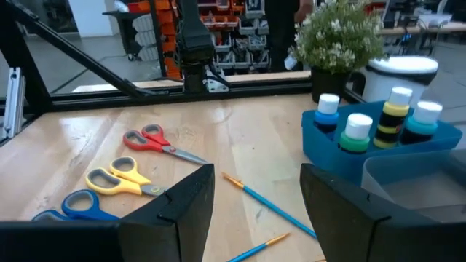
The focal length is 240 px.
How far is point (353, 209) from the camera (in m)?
0.066
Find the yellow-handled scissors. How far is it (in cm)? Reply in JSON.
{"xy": [128, 181], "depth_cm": 33.1}
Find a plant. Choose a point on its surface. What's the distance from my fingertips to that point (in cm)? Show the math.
Where the fingertips would meet: at (257, 173), depth ≈ 10.9 cm
Plant: at (337, 37), depth ≈ 44.7 cm
Ahead = object depth - fingertip depth = 44.7 - 10.9 = 33.8 cm
Right of the fingertips ≈ 18.5 cm
Down from the fingertips ≈ -20.1 cm
Distance = √(ahead² + right² + down²) = √(33.8² + 18.5² + (-20.1)²) = 43.5 cm
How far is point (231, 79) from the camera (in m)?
0.693
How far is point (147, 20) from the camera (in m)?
2.385
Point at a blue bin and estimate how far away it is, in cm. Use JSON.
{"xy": [342, 163], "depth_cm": 29.2}
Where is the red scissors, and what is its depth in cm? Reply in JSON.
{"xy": [144, 140], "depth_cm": 42.5}
